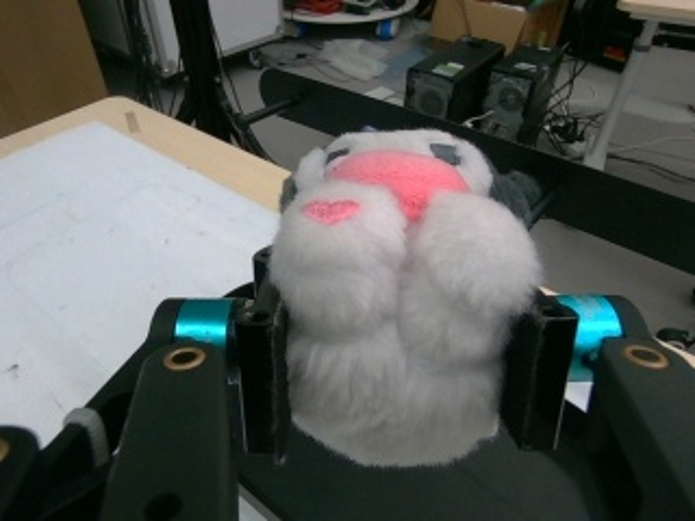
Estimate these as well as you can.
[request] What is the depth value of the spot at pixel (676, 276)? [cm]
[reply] 134.4 centimeters
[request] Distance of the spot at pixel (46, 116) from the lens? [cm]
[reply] 178.6 centimeters
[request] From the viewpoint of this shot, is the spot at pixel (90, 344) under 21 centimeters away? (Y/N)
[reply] N
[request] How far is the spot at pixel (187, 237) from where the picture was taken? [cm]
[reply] 43.7 centimeters
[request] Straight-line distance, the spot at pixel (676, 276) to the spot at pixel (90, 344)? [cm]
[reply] 149.7 centimeters
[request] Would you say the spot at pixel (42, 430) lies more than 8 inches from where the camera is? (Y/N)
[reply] Y
